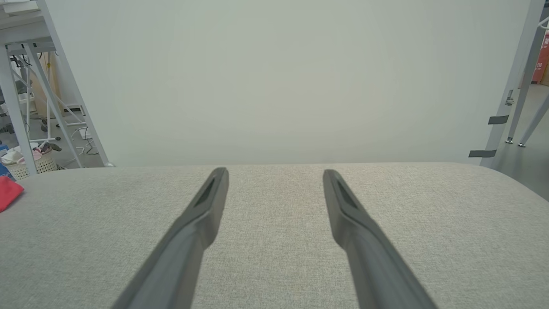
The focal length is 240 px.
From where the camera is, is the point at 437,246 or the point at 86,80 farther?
the point at 86,80

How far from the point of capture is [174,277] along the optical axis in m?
0.063

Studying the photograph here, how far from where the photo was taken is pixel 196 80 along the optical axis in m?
0.655

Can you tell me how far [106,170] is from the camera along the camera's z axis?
53.9 centimetres

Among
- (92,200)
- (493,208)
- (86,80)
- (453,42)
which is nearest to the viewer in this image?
(493,208)

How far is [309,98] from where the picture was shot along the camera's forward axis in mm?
631

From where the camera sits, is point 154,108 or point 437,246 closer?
point 437,246

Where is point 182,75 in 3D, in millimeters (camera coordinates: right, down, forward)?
(-256, -219, 655)

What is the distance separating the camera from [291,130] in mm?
680

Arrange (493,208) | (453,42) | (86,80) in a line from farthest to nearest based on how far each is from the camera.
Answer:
(86,80) → (453,42) → (493,208)

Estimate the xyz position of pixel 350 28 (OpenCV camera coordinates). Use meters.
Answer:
(0.172, -0.287, 0.544)

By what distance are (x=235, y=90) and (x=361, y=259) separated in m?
0.630

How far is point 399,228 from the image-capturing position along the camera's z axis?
302 mm

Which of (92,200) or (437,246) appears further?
(92,200)

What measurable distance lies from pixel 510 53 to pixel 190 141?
846 mm

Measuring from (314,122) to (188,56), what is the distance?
38.1 centimetres

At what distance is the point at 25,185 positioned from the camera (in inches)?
19.46

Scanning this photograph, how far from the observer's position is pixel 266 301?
8.99 inches

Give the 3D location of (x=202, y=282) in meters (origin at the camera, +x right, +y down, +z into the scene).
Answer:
(-0.076, 0.135, 0.249)

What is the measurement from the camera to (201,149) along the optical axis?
75.9cm

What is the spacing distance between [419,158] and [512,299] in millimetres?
497

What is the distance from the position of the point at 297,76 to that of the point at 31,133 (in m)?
2.814

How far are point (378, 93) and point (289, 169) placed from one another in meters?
0.315
